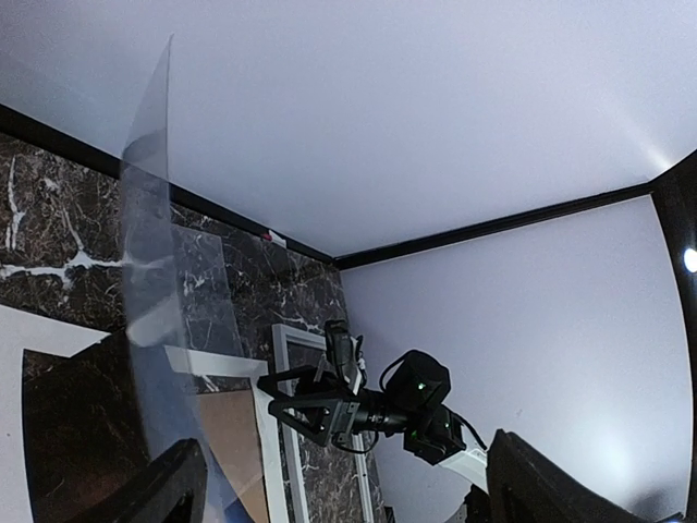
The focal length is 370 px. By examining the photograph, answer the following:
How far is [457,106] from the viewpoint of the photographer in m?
0.377

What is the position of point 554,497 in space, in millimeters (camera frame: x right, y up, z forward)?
(44, -48, 57)

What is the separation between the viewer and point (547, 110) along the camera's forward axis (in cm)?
40.5

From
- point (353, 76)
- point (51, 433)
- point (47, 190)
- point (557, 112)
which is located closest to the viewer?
point (51, 433)

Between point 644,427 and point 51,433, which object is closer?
point 51,433

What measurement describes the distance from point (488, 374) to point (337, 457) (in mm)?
478

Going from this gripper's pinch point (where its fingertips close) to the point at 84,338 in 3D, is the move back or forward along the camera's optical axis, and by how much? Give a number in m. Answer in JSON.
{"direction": "forward", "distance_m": 0.145}

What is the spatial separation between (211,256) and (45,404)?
10.91 inches

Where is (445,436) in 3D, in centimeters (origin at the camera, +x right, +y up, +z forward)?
(14.6, -23.7, 46.1)

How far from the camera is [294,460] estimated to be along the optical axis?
47.7cm

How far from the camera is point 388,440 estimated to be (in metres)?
0.946

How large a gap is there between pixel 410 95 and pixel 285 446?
0.473 meters

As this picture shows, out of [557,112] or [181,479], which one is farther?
[557,112]

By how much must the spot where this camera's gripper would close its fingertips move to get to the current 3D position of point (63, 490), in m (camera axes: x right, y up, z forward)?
(-0.191, -0.102, 0.081)

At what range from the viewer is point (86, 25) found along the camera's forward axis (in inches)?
6.63

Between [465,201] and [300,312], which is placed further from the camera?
[465,201]

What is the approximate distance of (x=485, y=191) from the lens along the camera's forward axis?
686 millimetres

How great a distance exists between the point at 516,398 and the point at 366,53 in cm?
91.5

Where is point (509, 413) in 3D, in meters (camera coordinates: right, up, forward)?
(0.452, -0.400, 0.871)

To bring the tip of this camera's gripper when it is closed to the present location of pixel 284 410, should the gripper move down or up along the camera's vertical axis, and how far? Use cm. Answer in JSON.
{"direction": "down", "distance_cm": 11.3}

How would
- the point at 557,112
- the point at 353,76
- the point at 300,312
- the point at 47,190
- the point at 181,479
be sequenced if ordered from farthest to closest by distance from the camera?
the point at 300,312 → the point at 557,112 → the point at 353,76 → the point at 47,190 → the point at 181,479

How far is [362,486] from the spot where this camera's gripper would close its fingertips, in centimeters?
77.7

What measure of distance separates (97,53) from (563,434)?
116.2cm

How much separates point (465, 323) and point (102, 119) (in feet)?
2.994

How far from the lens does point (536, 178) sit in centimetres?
66.7

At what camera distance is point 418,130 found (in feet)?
1.373

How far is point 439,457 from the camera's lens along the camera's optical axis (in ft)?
1.518
